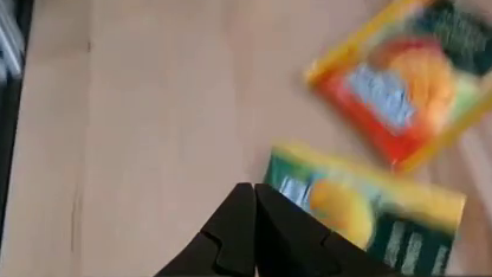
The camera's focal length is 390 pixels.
How broad is the mango packet at column 429, row 66, in cm? Digits only.

7.4

